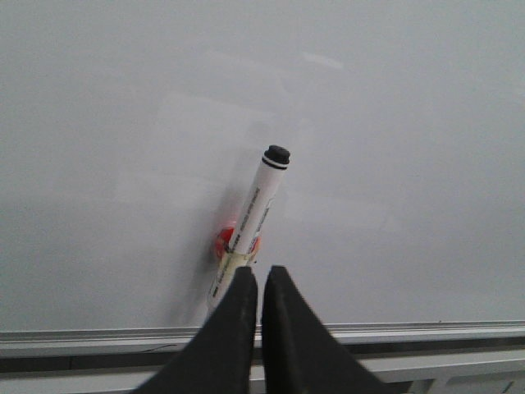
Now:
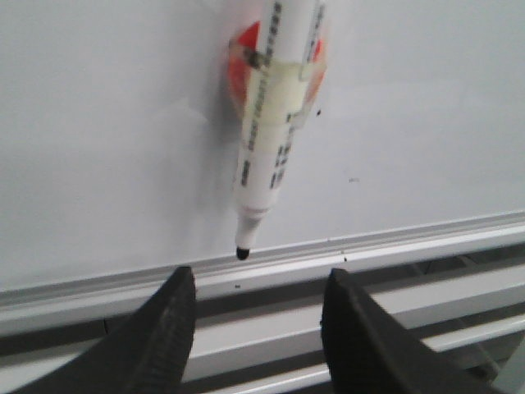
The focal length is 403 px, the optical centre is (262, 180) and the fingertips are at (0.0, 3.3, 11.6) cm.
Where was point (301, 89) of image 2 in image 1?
[245, 261]
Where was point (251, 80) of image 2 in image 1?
[224, 255]
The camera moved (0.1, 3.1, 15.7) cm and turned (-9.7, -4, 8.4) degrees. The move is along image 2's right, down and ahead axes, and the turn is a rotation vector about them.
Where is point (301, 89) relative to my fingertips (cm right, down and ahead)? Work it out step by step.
Match in image 1: (245, 261)
Lens distortion: small
Without the rotation = (245, 261) rotated by (9.7, 4, -8.4) degrees = (280, 191)
Disparity in y = 191 - 89 = 102 px
Pixels from centre = 191 - 180 = 11 px
Depth = (focal length × move down - pixels from centre × move ahead) / disparity = (403 × 3.1 - 11 × 15.7) / 102 = (1249.3 - 172.7) / 102 = 1076.6 / 102 = 10.6 cm
Right of the camera = (x - centre x) × depth / focal length = (301 - 262) × 10.6 / 403 = 1.0 cm
Down from the camera = (y - centre y) × depth / focal length = (89 - 180) × 10.6 / 403 = -2.4 cm
From the fingertips = (right, down, depth) - fingertips = (1.0, -2.4, 10.6) - (0.0, 3.3, 11.6) = (1.0, -5.7, -1.0) cm
Between the fingers? no
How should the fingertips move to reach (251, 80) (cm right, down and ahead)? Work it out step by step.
Match in image 1: (224, 255)
Lens distortion: small
Without the rotation = (224, 255) rotated by (9.7, 4, -8.4) degrees = (259, 189)
Disparity in y = 189 - 80 = 109 px
Pixels from centre = 189 - 180 = 9 px
Depth = (focal length × move down - pixels from centre × move ahead) / disparity = (403 × 3.1 - 9 × 15.7) / 109 = (1249.3 - 141.3) / 109 = 1108 / 109 = 10.2 cm
Right of the camera = (x - centre x) × depth / focal length = (251 - 262) × 10.2 / 403 = -0.3 cm
Down from the camera = (y - centre y) × depth / focal length = (80 - 180) × 10.2 / 403 = -2.5 cm
From the fingertips = (right, down, depth) - fingertips = (-0.3, -2.5, 10.2) - (0.0, 3.3, 11.6) = (-0.3, -5.8, -1.4) cm
Between the fingers? no
